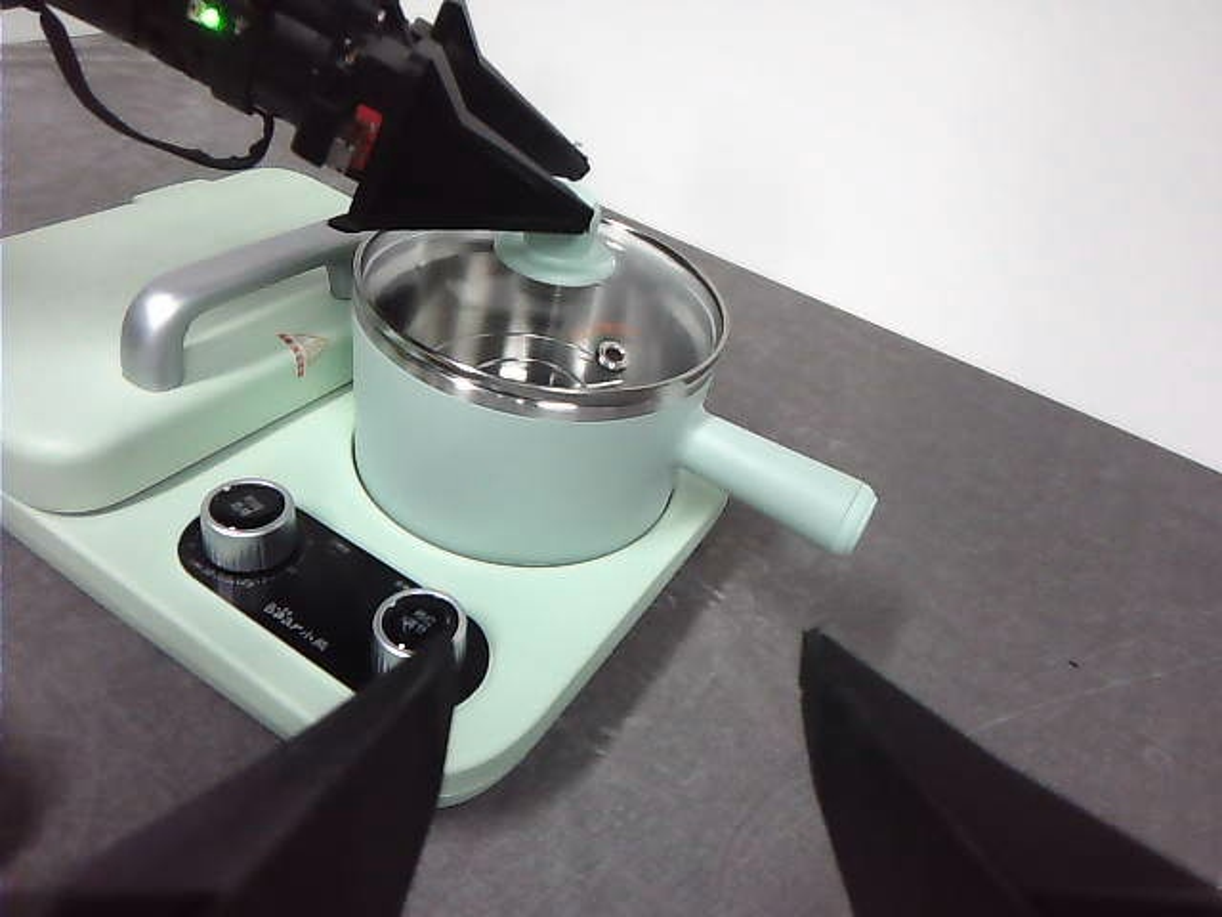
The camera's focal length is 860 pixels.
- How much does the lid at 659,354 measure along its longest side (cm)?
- It's 15.6 cm long.
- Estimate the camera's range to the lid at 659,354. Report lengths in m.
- Depth: 0.393 m.
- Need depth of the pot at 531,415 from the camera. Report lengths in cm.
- It's about 32.0 cm away.
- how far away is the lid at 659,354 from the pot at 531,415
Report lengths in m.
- Around 0.094 m, point to point.
